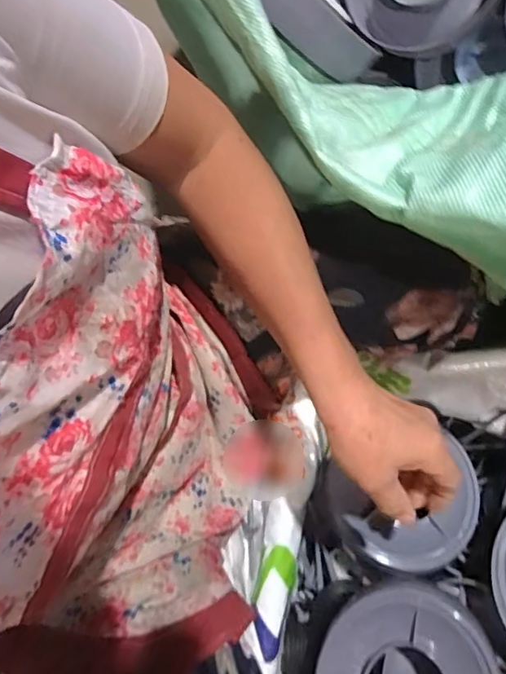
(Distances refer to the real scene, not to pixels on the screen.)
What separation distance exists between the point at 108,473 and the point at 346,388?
0.507 ft

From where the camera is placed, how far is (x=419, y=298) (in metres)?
0.39

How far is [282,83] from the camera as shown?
1.097 feet

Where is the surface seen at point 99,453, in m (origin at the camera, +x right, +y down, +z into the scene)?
(-0.081, 0.058, 0.316)

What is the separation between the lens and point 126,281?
11.77 inches

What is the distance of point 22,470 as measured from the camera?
0.27 meters

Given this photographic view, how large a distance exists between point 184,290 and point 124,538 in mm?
198

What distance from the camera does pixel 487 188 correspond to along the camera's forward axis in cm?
29.4

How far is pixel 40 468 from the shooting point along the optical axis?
0.911 feet

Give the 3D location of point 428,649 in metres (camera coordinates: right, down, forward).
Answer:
(0.154, 0.251, 0.446)

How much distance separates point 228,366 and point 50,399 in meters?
0.22

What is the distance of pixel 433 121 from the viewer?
1.238 feet

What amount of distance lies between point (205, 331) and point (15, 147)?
0.842 ft

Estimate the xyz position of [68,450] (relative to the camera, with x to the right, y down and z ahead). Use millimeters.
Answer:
(-89, 51, 290)

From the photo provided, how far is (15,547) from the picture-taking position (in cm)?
27.6

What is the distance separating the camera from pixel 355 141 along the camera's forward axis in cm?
36.5

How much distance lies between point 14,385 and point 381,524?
0.40 meters

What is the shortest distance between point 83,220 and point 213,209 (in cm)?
11.0
